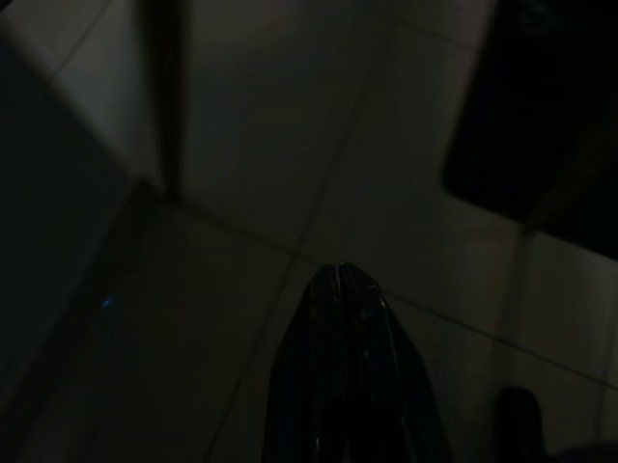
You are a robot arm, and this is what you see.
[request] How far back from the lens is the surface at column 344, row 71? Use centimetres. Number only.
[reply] 85.0
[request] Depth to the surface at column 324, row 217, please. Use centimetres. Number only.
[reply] 75.8
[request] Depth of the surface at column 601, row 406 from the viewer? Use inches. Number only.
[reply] 26.1
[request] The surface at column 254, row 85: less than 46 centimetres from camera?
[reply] No
